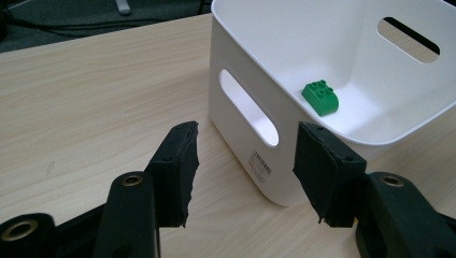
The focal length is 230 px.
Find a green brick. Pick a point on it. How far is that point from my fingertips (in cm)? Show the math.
Where the fingertips would meet: at (247, 144), depth: about 11.4 cm
Green brick: at (318, 94), depth: about 33.0 cm
Ahead = object depth - fingertip depth = 33.0 - 11.4 = 21.6 cm
Right of the fingertips: about 11.9 cm
Down from the fingertips: about -5.7 cm
Total distance = sqrt(ahead^2 + right^2 + down^2) = sqrt(21.6^2 + 11.9^2 + (-5.7)^2) = 25.3 cm
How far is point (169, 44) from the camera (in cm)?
38.7
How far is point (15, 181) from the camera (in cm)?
23.8
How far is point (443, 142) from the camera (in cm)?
34.1
